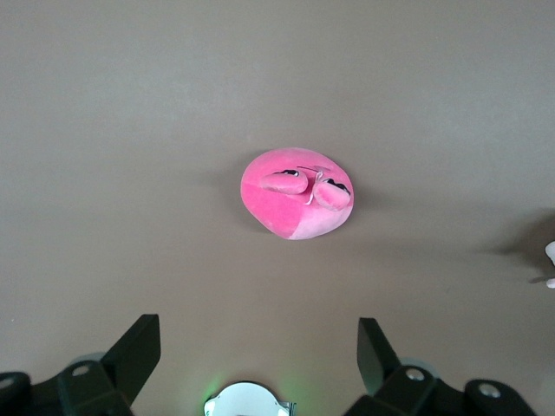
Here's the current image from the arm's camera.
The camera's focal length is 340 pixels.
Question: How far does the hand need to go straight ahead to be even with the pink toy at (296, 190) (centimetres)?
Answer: Roughly 28.5 cm

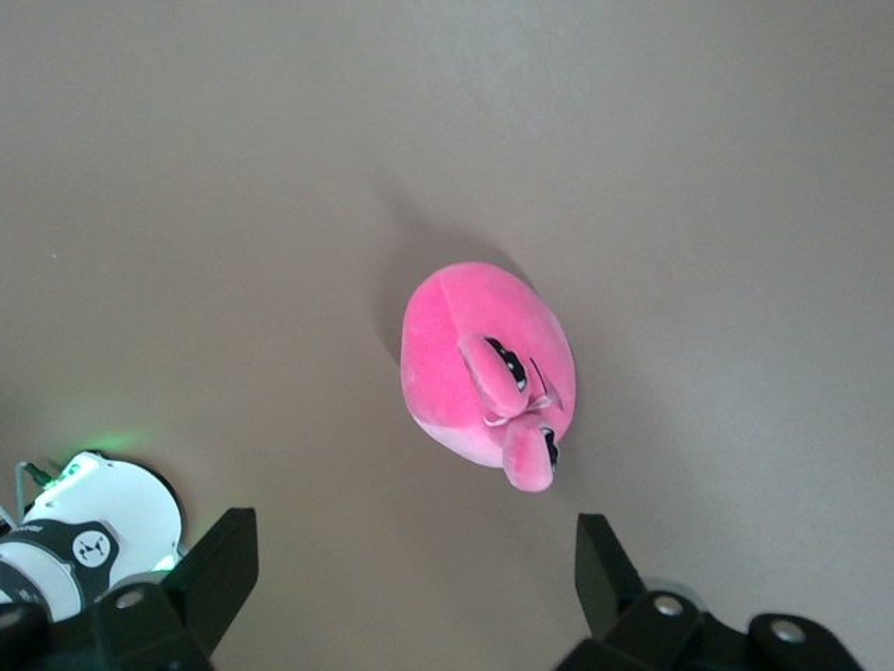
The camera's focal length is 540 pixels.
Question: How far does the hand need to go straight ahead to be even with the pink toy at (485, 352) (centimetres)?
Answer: Roughly 20.8 cm

